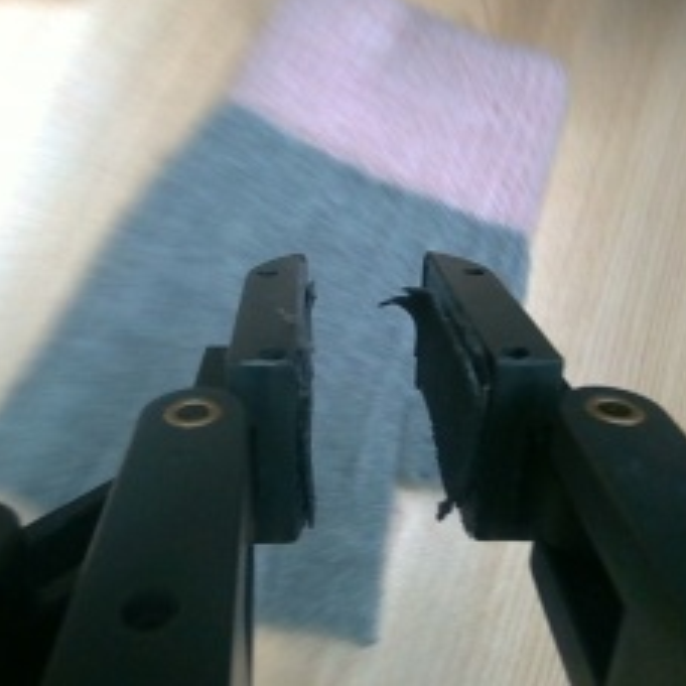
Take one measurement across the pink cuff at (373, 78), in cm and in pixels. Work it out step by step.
Actual size ≈ 8.3 cm
Endpoints: (265, 33), (552, 154)
Size in pixels = sqrt((552 - 265)^2 + (154 - 33)^2) = 311 px
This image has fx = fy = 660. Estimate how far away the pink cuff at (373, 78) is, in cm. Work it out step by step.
Distance = focal length * actual size / size in pixels = 660 * 8.3 / 311 = 17.6 cm
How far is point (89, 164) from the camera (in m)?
0.157
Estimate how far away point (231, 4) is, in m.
0.176
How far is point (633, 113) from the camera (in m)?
0.201
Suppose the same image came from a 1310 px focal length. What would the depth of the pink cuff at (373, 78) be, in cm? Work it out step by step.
Distance = focal length * actual size / size in pixels = 1310 * 8.3 / 311 = 35.0 cm
